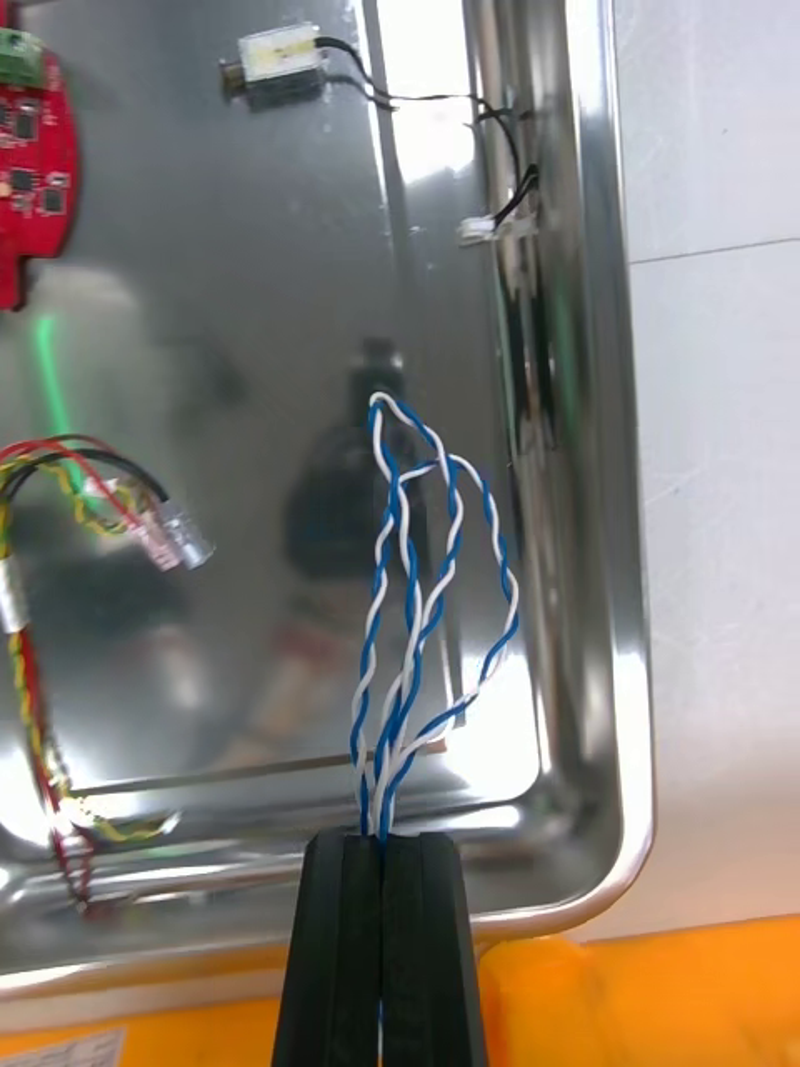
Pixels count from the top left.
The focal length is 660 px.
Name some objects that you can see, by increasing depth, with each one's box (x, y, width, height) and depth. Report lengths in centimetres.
small solenoid with wires: [220, 23, 318, 224], 17.1 cm
metal tray: [0, 0, 653, 989], 19.3 cm
multicolored wire harness: [0, 435, 212, 475], 19.5 cm

